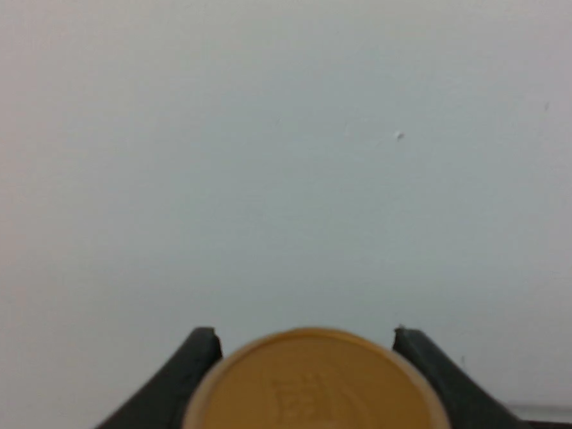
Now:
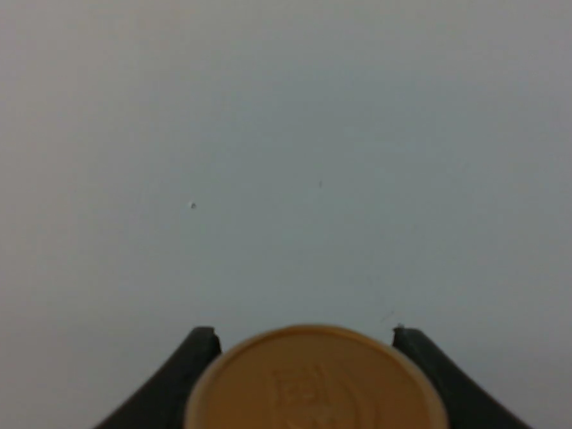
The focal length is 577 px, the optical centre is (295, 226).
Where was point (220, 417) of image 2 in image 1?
on the gripper
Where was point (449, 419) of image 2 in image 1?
on the gripper
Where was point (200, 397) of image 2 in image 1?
on the gripper
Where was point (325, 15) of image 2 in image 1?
out of view
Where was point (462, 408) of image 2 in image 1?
on the gripper
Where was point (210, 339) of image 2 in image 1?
on the gripper
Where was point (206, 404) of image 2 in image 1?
on the gripper
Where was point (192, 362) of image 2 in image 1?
on the gripper
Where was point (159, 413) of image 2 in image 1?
on the gripper
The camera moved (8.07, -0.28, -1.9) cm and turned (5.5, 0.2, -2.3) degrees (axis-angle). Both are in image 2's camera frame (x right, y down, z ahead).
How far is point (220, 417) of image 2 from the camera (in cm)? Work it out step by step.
Same point in image 1: it moves with the camera, so can't triangulate
Estimated depth: about 8.0 cm
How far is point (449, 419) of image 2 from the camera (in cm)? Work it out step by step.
Same point in image 1: it moves with the camera, so can't triangulate
Estimated depth: about 8.2 cm
